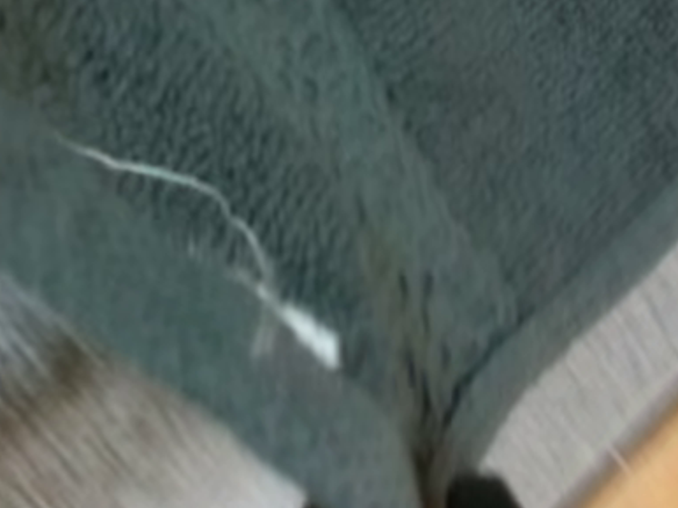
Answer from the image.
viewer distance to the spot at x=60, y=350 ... 5.6 inches.
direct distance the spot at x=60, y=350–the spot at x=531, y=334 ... 2.5 inches.
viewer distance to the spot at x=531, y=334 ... 5.6 inches.
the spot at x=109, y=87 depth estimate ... 4.2 inches.
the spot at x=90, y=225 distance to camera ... 4.2 inches.
